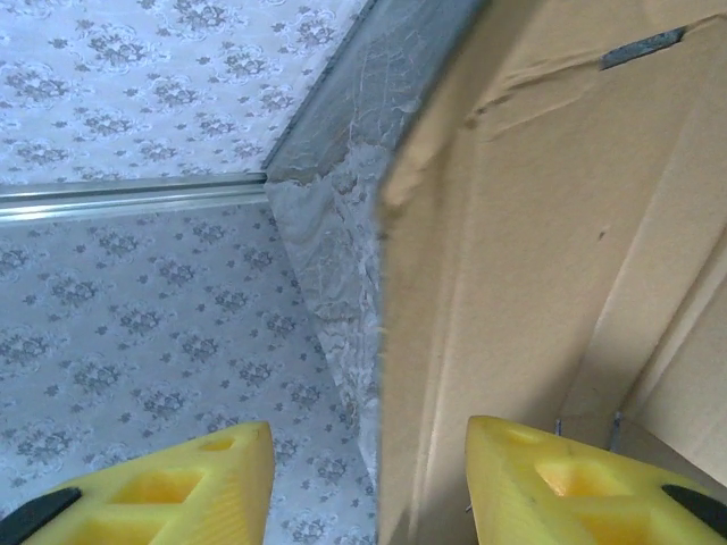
Along the optical axis, the point at (x=278, y=359) is offset behind the point at (x=148, y=514) by 62.0 centimetres.
In this image, the point at (x=101, y=147) is behind the point at (x=125, y=497) by roughly 47.5 centimetres.
From where the picture was taken, the point at (x=90, y=60) is about 41.9 centimetres away.
Along the camera's viewing axis, the point at (x=52, y=27) is 37.6 centimetres out.
The 3D distance between the point at (x=90, y=60) and the point at (x=278, y=359) comes to 44.4 centimetres.
distance from the point at (x=232, y=514) to the point at (x=52, y=27) is roughly 46.6 centimetres
